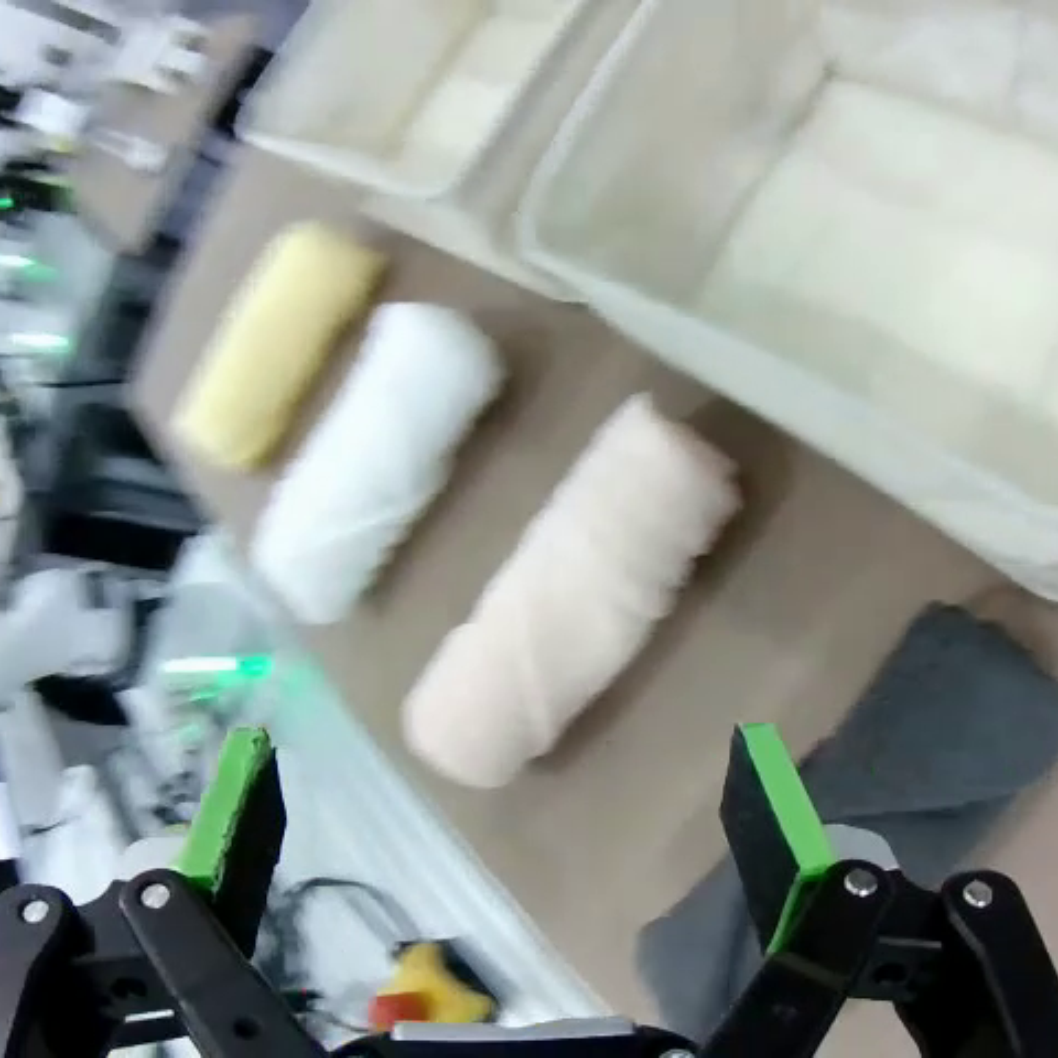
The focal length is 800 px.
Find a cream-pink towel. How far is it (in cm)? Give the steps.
Pixel: (576, 585)
Endpoints: (446, 777), (696, 435)
Apparent size = √((696 - 446)² + (777 - 435)²) = 424 px
True size ≈ 21.2 cm
Distance = focal length · true size / apparent size = 800 · 21.2 / 424 = 40.0 cm
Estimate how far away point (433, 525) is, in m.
0.519
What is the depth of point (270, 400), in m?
0.607
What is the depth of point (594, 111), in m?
0.334
